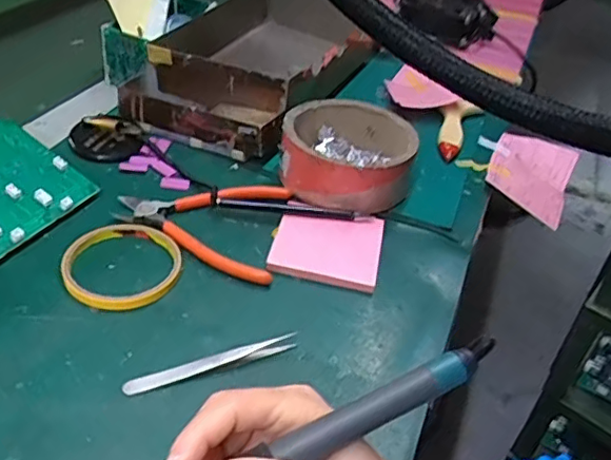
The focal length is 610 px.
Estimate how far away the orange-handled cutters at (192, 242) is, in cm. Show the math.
Edges: (122, 218), (291, 194)
Actual size across the line of sight ≈ 14.2 cm
Apparent size = sqrt((291 - 122)^2 + (218 - 194)^2) = 171 px
Depth = focal length * actual size / apparent size = 610 * 14.2 / 171 = 50.7 cm
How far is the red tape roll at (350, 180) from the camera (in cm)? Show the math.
Edges: (280, 149), (418, 149)
Actual size across the line of sight ≈ 12.9 cm
Apparent size = 418 - 280 = 138 px
Depth = focal length * actual size / apparent size = 610 * 12.9 / 138 = 57.0 cm
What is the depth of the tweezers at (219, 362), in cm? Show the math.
Edges: (121, 390), (292, 338)
Actual size across the line of sight ≈ 11.5 cm
Apparent size = sqrt((292 - 121)^2 + (390 - 338)^2) = 179 px
Depth = focal length * actual size / apparent size = 610 * 11.5 / 179 = 39.2 cm
